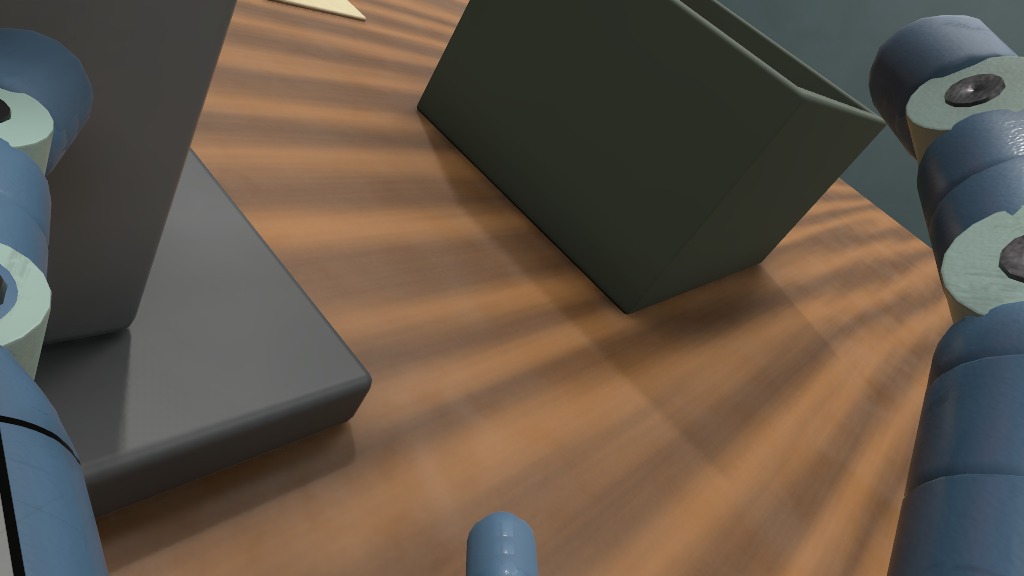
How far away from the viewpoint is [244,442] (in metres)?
0.201

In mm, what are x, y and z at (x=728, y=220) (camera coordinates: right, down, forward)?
(134, -42, 425)

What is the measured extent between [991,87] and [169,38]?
0.145m

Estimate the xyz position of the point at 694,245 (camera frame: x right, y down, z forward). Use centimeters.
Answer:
(10.9, -2.5, 41.1)

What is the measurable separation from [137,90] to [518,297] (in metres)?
0.249

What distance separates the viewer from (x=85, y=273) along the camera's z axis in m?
0.170

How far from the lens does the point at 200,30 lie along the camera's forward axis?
145mm

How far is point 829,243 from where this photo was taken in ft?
2.843

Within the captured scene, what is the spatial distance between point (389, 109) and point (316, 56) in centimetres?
6.4

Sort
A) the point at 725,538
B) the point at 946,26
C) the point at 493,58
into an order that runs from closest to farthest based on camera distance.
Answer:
the point at 946,26 → the point at 725,538 → the point at 493,58

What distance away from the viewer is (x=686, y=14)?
37.4cm

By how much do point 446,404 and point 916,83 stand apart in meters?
0.216

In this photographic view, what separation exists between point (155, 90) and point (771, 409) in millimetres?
391

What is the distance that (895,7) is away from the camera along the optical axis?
4632mm

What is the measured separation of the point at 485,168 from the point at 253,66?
0.519ft

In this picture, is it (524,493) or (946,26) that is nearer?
(946,26)

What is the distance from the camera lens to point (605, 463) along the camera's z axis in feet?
1.004

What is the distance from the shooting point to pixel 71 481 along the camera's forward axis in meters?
0.060

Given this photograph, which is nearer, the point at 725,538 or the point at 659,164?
the point at 725,538

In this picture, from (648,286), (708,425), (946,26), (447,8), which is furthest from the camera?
(447,8)

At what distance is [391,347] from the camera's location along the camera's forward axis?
291 millimetres

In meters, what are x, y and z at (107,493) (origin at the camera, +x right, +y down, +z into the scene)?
(-0.101, 0.051, 0.171)

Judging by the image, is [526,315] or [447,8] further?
[447,8]
